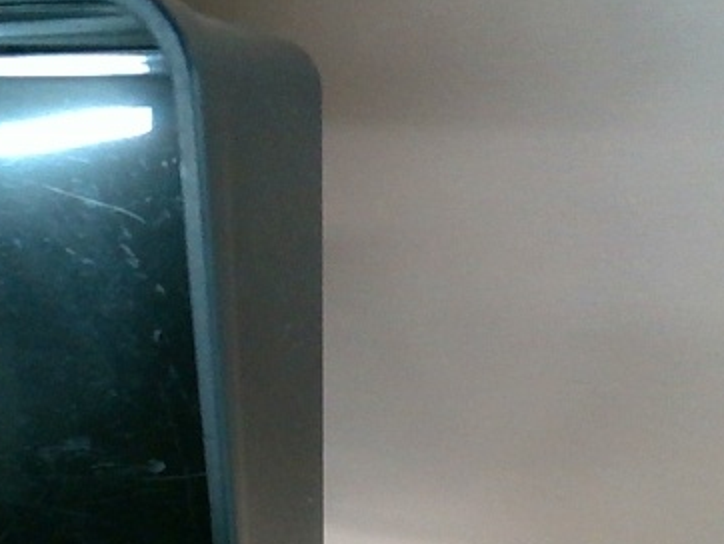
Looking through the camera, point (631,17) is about 26.6 cm away.
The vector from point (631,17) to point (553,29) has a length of 2.4 cm.
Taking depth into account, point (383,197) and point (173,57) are 20.5 cm apart.
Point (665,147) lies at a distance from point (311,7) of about 13.3 cm.
